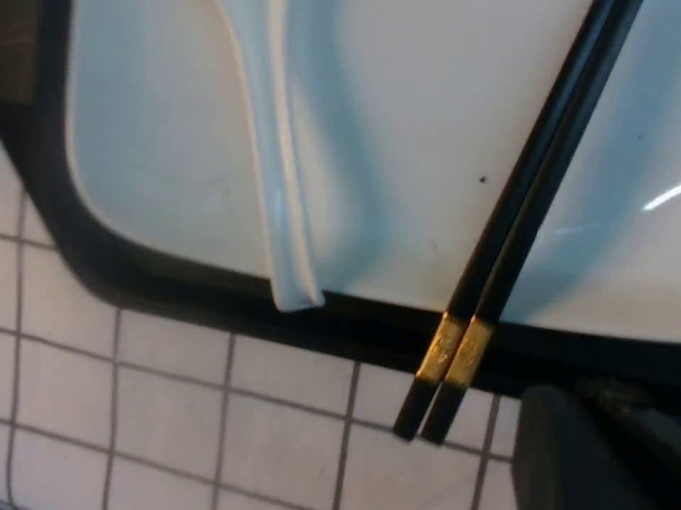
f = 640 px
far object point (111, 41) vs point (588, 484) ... point (111, 41)
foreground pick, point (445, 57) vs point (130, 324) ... point (445, 57)
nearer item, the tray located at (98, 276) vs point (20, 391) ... tray located at (98, 276)
